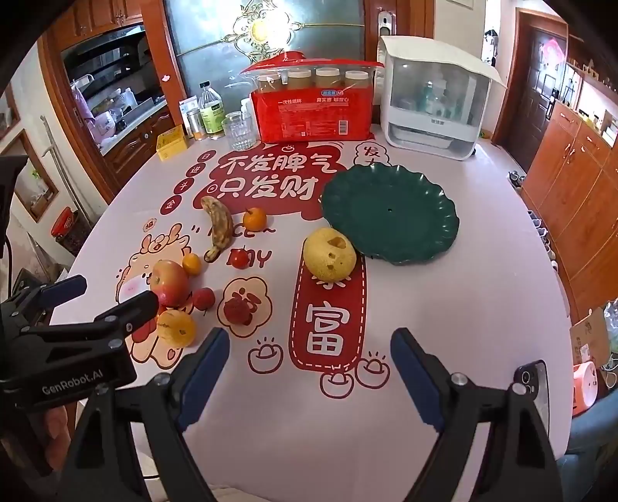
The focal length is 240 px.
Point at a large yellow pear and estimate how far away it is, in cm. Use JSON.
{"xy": [329, 255], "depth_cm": 28.1}
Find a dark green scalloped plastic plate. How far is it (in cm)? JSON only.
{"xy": [400, 218], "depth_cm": 36.9}
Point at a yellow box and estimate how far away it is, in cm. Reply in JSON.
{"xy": [170, 143], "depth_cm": 57.5}
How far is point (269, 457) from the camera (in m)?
0.202
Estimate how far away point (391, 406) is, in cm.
22.7
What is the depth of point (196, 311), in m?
0.311
